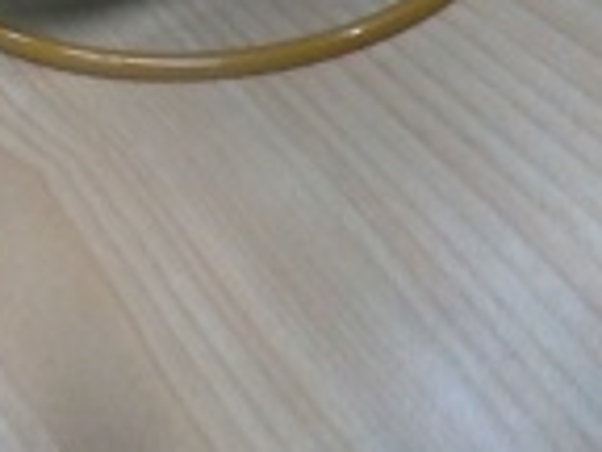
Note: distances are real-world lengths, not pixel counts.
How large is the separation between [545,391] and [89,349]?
2.87 inches

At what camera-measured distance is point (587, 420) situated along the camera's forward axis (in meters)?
0.141

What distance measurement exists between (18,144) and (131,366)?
0.190ft

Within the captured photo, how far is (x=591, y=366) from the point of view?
0.147m

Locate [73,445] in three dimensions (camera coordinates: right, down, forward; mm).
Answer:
(-35, 34, 137)

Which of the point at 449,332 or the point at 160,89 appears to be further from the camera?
the point at 160,89

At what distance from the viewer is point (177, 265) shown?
0.158 meters

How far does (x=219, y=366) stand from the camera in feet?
0.479

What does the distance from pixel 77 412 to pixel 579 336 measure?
81 millimetres

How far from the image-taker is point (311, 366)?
14.6 cm

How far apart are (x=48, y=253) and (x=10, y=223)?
0.011 m

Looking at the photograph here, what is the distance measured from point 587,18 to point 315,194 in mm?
76

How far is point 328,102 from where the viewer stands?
184 millimetres

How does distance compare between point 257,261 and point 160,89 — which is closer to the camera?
point 257,261

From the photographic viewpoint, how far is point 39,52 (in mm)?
190

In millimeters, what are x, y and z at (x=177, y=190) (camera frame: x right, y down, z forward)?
(-23, -7, 170)

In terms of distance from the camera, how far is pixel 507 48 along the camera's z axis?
0.637 feet

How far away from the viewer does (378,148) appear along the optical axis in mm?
176

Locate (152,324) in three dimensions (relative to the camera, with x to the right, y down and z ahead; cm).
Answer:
(-2.5, 1.7, 15.1)

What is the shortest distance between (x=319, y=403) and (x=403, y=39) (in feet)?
0.288
